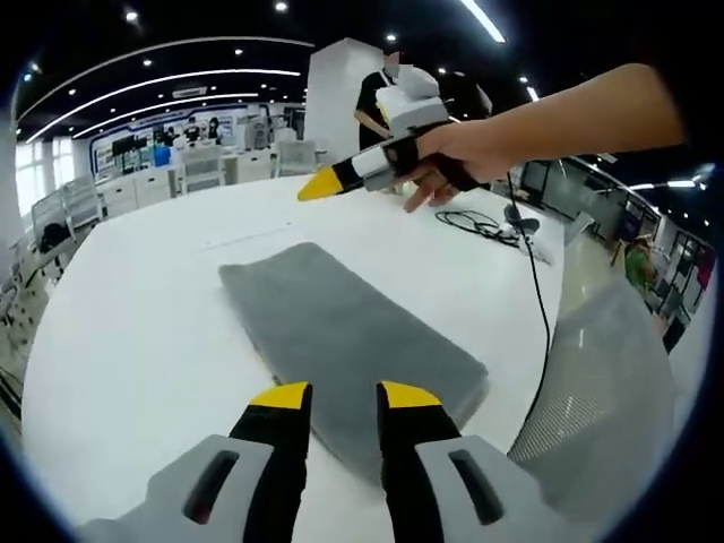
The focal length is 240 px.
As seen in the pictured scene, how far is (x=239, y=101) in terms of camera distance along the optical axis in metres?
4.29

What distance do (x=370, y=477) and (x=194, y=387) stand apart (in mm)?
191

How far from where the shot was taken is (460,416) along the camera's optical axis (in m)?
0.20

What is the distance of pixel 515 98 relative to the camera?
9.612 ft

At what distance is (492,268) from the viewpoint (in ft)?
1.59

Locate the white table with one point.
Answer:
(136, 328)

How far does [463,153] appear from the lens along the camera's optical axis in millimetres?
204

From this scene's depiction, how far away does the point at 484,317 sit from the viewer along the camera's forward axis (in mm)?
338

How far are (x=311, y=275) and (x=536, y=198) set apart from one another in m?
6.92

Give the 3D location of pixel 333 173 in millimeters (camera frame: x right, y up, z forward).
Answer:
(-23, 104, 233)

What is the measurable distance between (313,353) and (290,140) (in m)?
2.88

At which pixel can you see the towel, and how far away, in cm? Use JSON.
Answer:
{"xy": [345, 334], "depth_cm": 27.8}

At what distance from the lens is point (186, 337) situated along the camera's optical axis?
239mm

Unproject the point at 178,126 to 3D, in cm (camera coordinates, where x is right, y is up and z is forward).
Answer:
(-430.6, 360.1, 375.4)

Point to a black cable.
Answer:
[536, 284]

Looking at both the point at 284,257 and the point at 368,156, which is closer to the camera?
the point at 368,156

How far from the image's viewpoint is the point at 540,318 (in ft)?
1.13

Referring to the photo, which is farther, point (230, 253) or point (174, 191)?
point (174, 191)

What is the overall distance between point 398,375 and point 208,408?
0.20 meters
